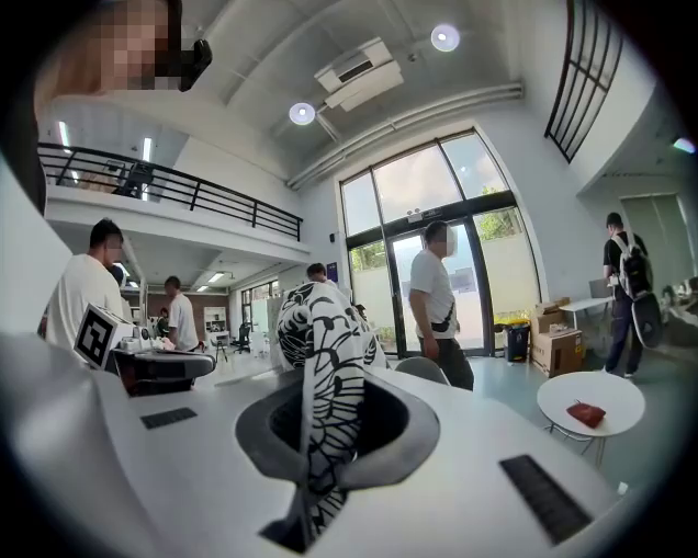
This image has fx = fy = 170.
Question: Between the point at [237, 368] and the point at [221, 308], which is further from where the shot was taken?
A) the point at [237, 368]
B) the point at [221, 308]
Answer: B

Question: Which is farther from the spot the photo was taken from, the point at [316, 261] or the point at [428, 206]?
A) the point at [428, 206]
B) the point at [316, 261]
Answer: B

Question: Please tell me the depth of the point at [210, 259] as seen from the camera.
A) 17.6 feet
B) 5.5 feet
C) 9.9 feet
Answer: C

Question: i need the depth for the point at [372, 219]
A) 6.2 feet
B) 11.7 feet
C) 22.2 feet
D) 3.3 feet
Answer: B

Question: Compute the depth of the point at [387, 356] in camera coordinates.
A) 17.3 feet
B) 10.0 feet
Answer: B

